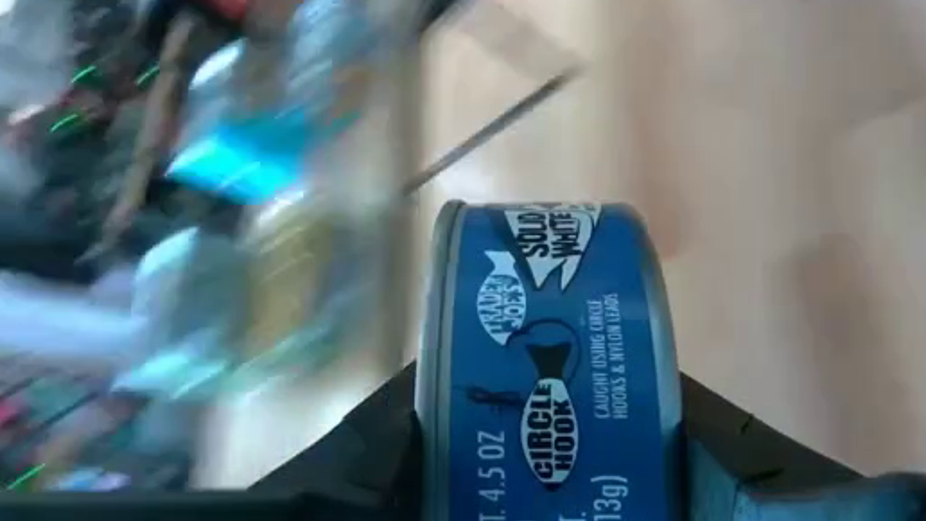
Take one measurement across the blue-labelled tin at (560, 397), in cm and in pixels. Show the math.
True size ≈ 3.4 cm
Opposite edges: (419, 397), (679, 397)
Size in the image = 679 - 419 = 260 px
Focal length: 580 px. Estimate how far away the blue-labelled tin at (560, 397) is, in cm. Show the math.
Depth = focal length × true size / size in the image = 580 × 3.4 / 260 = 7.6 cm
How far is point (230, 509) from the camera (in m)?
0.035
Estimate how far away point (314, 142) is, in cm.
38.5
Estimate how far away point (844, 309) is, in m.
0.244
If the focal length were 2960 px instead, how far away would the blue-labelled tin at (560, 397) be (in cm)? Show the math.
Depth = focal length × true size / size in the image = 2960 × 3.4 / 260 = 38.7 cm
